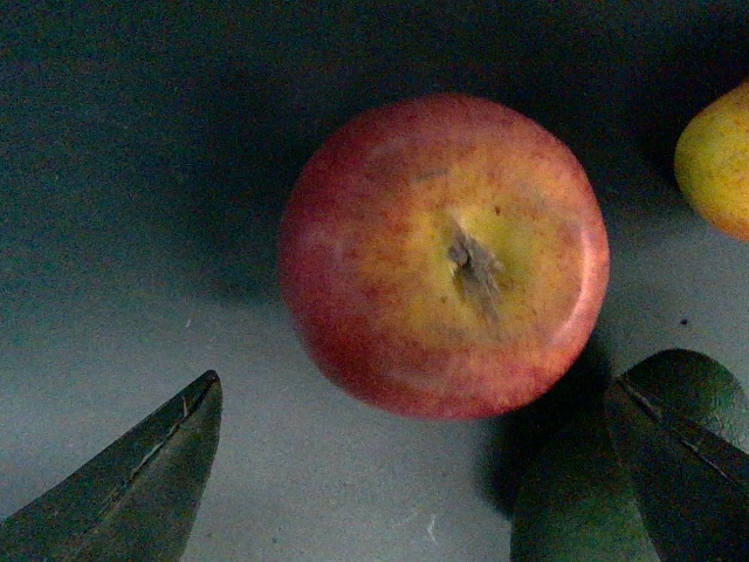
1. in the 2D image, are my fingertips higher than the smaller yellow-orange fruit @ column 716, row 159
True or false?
False.
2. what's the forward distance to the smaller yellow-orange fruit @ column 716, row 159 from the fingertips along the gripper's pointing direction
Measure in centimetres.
5.4 cm.
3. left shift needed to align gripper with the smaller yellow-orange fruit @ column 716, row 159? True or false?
False.
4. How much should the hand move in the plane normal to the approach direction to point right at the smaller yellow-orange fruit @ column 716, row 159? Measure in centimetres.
Right 8.7 cm, then up 3.6 cm.
